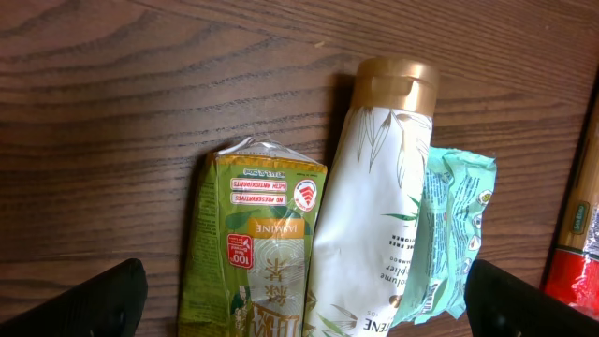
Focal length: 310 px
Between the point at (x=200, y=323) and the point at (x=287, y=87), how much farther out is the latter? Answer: 30 mm.
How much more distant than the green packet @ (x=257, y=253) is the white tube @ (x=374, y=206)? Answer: 29 mm.
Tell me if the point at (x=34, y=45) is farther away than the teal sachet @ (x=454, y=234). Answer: No.
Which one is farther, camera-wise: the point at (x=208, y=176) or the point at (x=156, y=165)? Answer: The point at (x=156, y=165).
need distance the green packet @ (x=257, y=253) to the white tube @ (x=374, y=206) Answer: 67 mm.
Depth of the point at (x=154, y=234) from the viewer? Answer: 156 mm.
